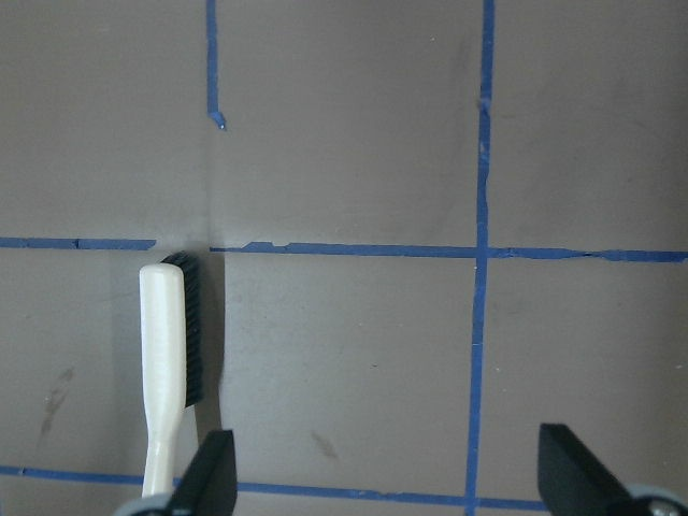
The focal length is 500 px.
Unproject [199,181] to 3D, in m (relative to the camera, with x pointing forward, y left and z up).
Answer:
(0.458, 0.135, 0.071)

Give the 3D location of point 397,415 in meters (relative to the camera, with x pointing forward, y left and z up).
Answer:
(0.472, -0.048, -0.148)

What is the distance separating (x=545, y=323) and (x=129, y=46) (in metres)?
0.448

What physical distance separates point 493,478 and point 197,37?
0.488 metres

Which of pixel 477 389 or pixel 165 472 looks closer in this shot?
pixel 165 472

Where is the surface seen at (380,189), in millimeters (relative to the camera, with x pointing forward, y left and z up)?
(446, -30, 61)

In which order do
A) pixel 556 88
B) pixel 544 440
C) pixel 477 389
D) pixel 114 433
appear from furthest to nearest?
pixel 114 433
pixel 477 389
pixel 556 88
pixel 544 440

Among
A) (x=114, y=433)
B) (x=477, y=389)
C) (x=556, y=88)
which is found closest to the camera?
(x=556, y=88)

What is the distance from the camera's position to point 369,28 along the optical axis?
429 mm

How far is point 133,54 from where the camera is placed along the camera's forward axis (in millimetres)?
447

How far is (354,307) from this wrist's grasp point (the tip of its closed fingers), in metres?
0.302

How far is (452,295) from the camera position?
17.84 inches

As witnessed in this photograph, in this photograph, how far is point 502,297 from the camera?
0.450 meters

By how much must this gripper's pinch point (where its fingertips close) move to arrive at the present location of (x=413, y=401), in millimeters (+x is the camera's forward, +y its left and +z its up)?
(309, -51, -77)

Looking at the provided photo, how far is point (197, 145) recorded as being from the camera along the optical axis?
454mm

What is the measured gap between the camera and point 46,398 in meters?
0.499

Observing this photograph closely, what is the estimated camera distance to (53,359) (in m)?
0.493

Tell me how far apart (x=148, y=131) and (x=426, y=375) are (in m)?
0.339

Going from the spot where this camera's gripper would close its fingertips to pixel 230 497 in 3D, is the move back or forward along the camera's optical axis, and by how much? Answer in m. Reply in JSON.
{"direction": "back", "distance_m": 0.021}

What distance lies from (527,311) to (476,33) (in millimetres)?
245

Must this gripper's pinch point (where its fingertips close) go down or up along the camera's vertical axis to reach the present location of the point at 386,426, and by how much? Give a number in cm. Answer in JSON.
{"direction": "down", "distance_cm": 10.2}

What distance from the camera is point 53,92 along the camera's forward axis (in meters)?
0.459

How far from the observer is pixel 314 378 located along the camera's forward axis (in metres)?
0.474

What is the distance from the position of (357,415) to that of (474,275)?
17.2 centimetres

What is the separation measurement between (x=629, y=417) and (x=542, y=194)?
0.220 meters

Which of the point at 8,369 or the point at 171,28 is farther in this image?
the point at 8,369

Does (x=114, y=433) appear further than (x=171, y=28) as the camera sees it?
Yes
